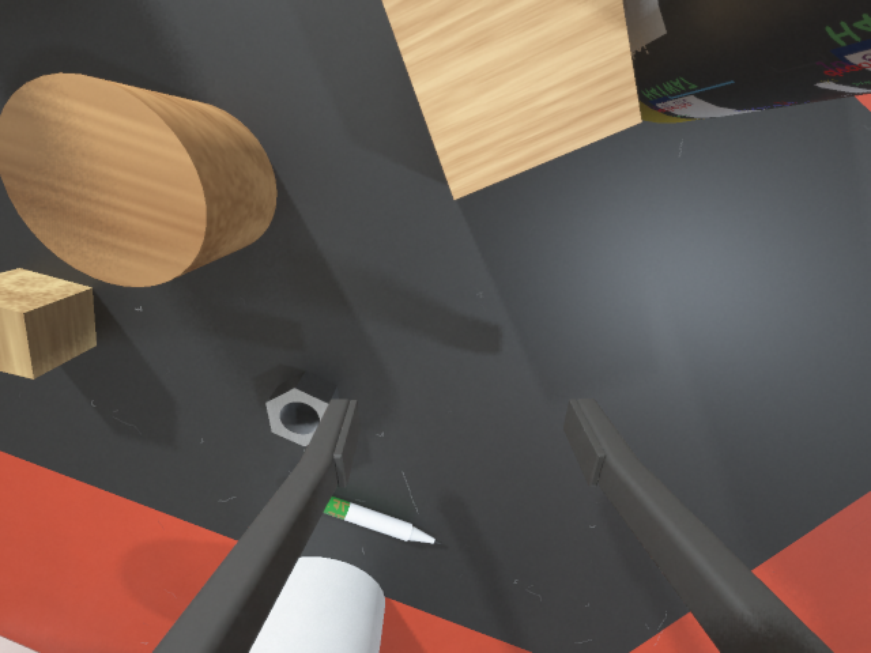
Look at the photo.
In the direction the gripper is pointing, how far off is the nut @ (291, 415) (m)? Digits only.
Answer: 0.032
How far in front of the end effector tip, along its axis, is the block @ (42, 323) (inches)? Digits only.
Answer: 0.8
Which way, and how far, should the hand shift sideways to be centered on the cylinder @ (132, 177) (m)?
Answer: left 0.081
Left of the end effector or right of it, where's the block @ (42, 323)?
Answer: left
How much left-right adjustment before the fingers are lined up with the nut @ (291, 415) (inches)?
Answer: left 2.8
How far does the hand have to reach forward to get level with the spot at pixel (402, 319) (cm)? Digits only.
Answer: 3.9
